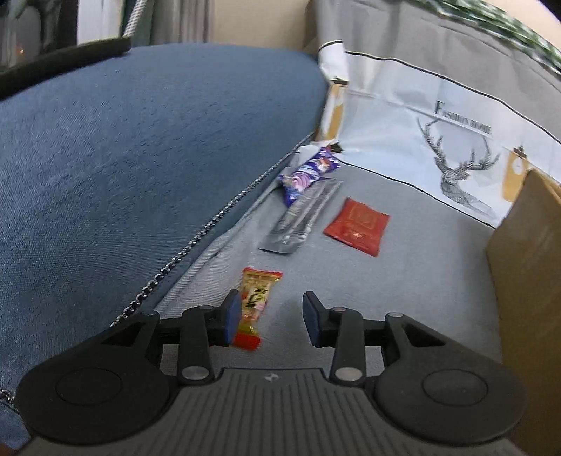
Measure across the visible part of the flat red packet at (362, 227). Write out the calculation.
Physical span ≈ 5.4 cm
Endpoints: (336, 215), (382, 236)
Span in the image = √((382 − 336)² + (236 − 215)²) = 51 px
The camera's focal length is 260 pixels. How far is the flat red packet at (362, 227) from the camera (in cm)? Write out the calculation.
Depth = focal length × physical span ÷ span in the image = 260 × 5.4 ÷ 51 = 27.5 cm
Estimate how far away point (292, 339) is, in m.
0.166
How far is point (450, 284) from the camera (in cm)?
21.6
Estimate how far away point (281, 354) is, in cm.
15.7
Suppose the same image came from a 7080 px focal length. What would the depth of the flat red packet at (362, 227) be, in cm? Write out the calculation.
Depth = focal length × physical span ÷ span in the image = 7080 × 5.4 ÷ 51 = 749.6 cm
